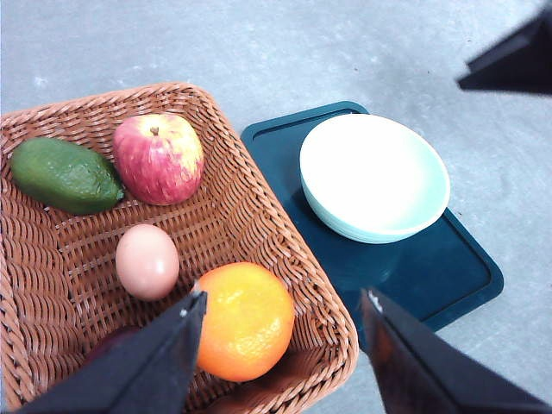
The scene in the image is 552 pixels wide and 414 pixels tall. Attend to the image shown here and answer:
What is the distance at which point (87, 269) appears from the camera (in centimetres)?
31.0

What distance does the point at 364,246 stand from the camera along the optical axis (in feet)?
1.248

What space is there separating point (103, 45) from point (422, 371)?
52.5 centimetres

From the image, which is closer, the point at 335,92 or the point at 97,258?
the point at 97,258

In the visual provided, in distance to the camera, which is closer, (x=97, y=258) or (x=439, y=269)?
(x=97, y=258)

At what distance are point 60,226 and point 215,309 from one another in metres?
0.167

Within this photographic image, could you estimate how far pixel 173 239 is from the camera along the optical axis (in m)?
0.339

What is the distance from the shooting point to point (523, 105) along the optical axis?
55.4 centimetres

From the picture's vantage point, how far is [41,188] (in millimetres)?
297

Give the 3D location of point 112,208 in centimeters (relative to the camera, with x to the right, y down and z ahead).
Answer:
(-14.6, 0.2, 32.9)

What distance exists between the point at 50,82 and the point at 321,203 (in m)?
0.333

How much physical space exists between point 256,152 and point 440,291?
0.230m

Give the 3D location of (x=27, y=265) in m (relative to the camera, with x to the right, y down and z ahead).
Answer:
(-0.179, 0.041, 0.272)

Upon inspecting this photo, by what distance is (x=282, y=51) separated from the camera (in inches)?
21.08

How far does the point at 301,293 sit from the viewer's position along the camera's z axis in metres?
0.290

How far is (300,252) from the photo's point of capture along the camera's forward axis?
29.2 cm

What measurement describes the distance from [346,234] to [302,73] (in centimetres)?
26.4

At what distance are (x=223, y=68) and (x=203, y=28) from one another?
0.087 m

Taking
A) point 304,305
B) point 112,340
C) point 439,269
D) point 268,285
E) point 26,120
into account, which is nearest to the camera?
point 112,340

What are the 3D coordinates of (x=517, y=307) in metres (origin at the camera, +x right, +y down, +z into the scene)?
(0.216, 0.095, 0.369)

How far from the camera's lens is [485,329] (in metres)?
0.351

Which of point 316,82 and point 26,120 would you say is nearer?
point 26,120

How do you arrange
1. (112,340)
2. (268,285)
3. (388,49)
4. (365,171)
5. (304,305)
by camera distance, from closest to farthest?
(112,340), (268,285), (304,305), (365,171), (388,49)
